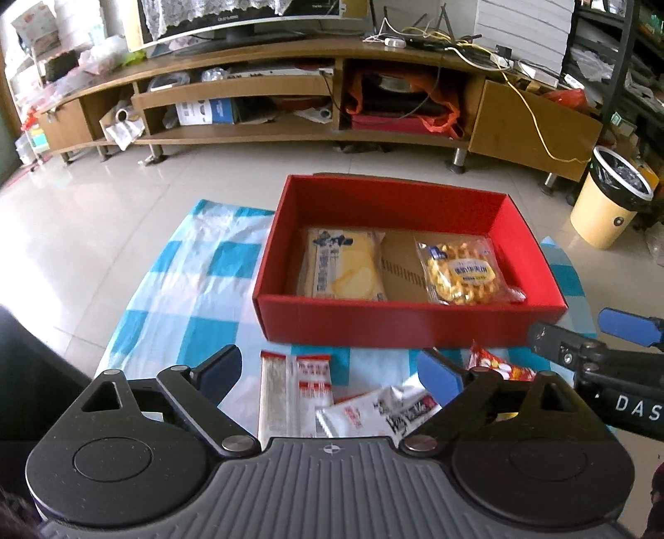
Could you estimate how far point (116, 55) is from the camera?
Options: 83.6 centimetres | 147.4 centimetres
83.6 centimetres
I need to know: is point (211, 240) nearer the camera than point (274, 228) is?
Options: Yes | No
No
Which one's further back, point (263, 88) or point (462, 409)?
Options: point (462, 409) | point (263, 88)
point (263, 88)
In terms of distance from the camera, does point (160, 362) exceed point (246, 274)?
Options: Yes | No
No
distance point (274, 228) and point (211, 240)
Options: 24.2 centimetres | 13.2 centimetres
13.2 centimetres
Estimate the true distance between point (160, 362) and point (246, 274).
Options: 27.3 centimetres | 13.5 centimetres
13.5 centimetres
